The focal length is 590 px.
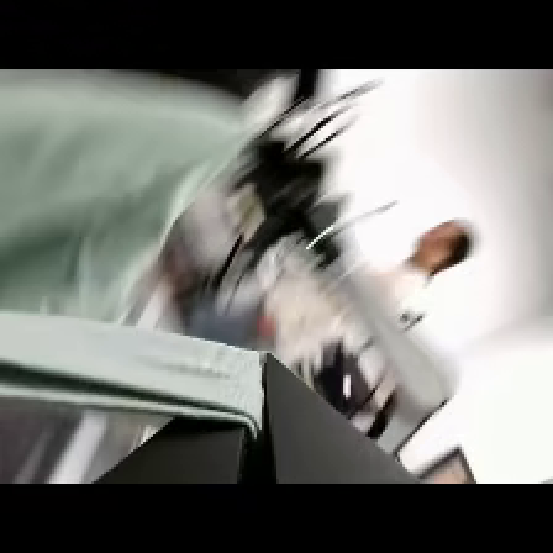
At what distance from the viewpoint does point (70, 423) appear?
67.5 cm

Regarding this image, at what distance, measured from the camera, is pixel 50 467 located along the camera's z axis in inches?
24.05

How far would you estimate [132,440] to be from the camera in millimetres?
805
